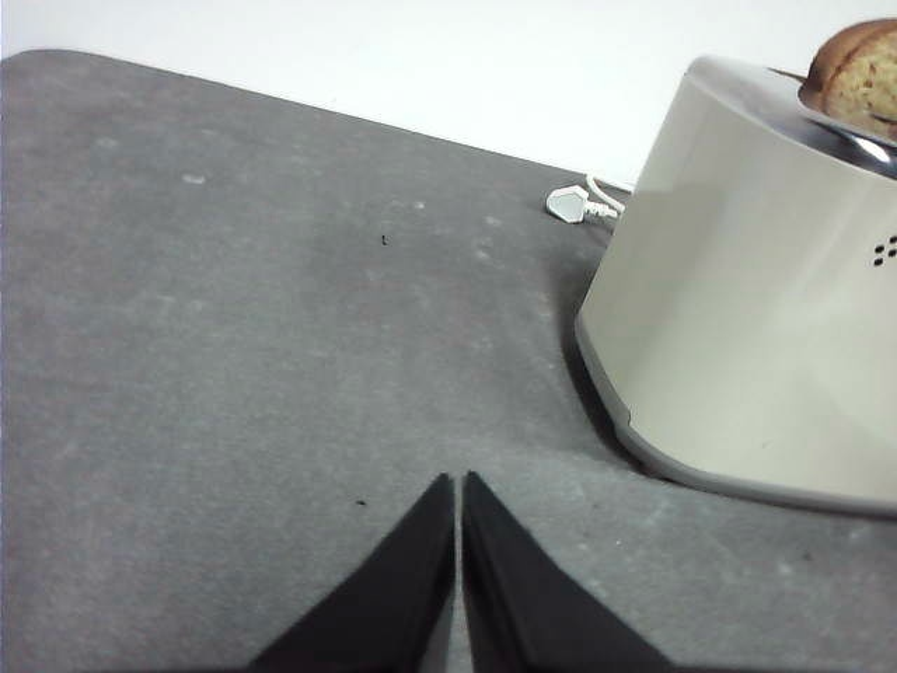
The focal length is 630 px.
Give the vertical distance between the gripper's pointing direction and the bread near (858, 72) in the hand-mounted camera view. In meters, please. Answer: Up 0.083 meters.
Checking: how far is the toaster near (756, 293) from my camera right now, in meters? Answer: 0.262 meters.
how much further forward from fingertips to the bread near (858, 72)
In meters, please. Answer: 0.226 meters.
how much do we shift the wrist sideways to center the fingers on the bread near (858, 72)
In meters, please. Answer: Right 0.190 meters.
